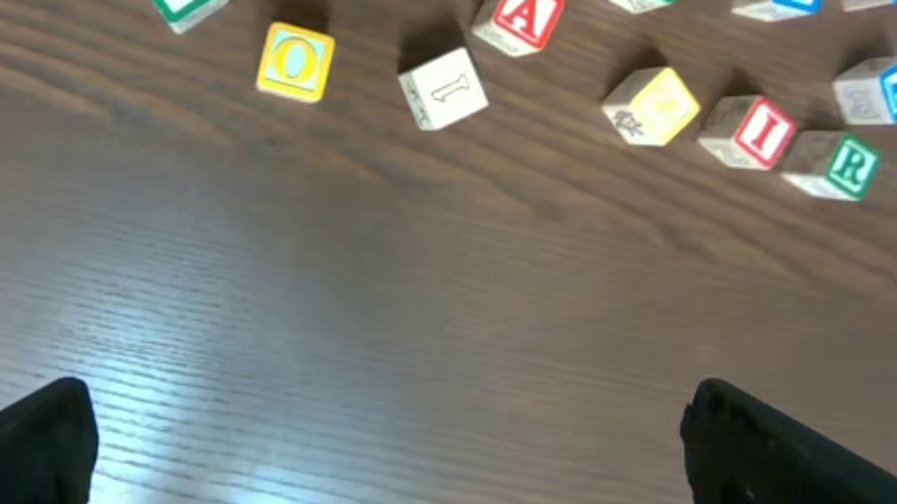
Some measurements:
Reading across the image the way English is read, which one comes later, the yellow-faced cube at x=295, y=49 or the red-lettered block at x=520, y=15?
The red-lettered block
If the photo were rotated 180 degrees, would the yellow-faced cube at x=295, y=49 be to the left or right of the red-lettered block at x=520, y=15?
Right
